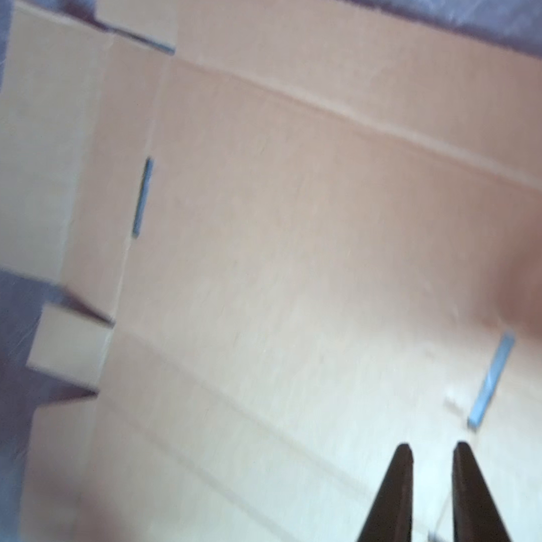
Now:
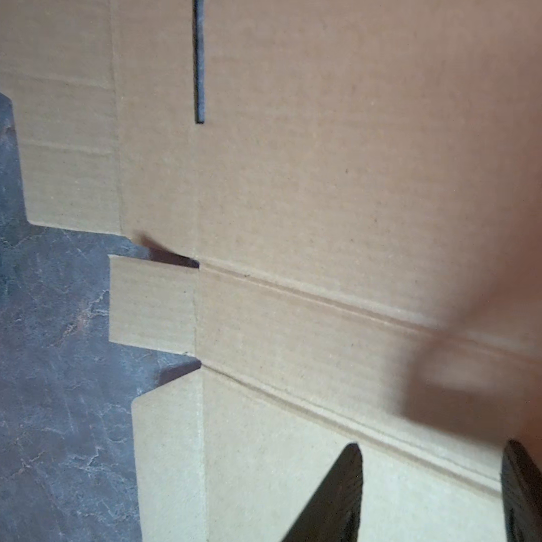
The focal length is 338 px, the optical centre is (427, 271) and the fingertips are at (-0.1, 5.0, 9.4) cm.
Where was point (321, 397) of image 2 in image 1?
[178, 441]
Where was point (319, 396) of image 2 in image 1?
[177, 439]
